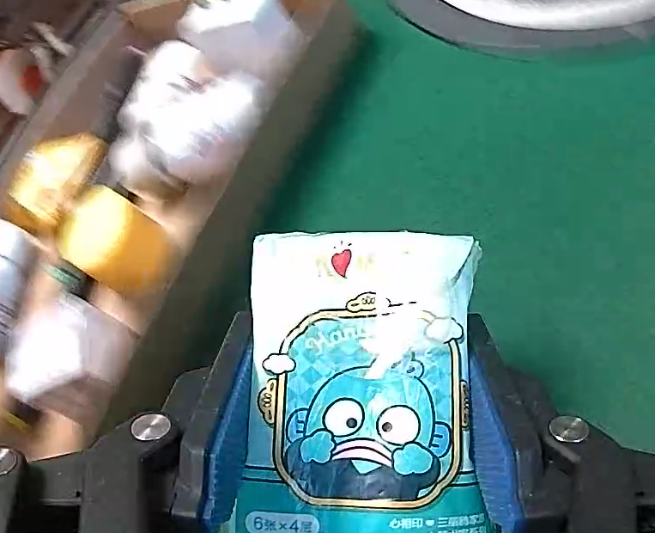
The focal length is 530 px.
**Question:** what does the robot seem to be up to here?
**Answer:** it seems to be picking up or moving a small packet with its gripper.

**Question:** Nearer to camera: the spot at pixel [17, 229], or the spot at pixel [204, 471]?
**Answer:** The spot at pixel [204, 471]

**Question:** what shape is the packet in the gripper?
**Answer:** it's roughly rectangular.

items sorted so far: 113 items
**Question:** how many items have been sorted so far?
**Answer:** 113 items have been sorted so far.

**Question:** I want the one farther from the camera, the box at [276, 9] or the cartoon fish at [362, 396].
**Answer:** The box

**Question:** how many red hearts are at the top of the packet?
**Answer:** just one

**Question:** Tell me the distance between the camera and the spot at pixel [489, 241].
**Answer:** About 17.2 cm

